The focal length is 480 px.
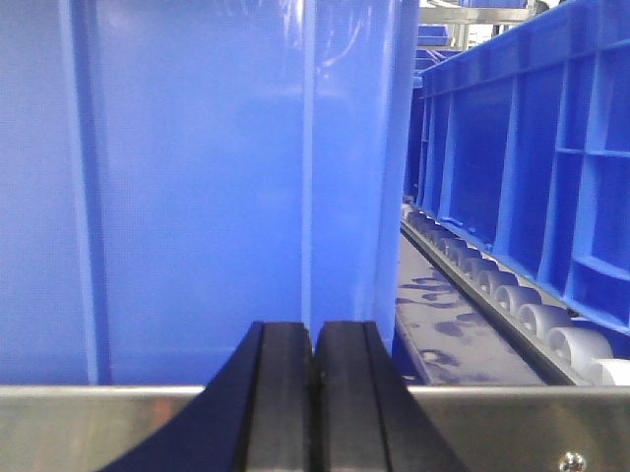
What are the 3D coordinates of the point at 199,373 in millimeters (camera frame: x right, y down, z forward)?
(-44, 68, 208)

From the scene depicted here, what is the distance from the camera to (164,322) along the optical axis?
198 millimetres

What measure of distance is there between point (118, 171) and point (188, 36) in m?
0.05

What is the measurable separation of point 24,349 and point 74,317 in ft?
0.10

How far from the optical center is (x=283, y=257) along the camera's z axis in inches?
7.54

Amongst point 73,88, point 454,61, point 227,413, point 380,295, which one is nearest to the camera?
point 227,413

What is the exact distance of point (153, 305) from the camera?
0.637 ft

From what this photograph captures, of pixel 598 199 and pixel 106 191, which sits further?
pixel 598 199

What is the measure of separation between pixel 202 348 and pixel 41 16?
0.14 meters

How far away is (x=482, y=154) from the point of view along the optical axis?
372 mm

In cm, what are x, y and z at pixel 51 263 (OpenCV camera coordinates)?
(-9.7, 1.9, 18.8)

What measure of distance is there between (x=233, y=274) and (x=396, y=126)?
8.7 cm

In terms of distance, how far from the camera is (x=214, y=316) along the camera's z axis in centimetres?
19.9

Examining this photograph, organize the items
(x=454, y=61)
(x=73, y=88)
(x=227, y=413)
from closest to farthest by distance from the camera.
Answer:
1. (x=227, y=413)
2. (x=73, y=88)
3. (x=454, y=61)

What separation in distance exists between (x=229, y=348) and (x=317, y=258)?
0.05 m

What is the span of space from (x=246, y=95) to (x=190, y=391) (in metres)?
0.12

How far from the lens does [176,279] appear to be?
0.628 ft

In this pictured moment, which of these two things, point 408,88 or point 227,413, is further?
point 408,88

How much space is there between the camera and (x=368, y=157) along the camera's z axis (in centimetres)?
18.8

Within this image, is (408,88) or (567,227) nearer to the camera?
(408,88)

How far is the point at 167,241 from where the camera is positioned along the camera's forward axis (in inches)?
7.30

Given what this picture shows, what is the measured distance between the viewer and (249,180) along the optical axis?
180 millimetres

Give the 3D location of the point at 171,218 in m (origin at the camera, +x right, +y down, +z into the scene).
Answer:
(-0.049, 0.002, 0.182)
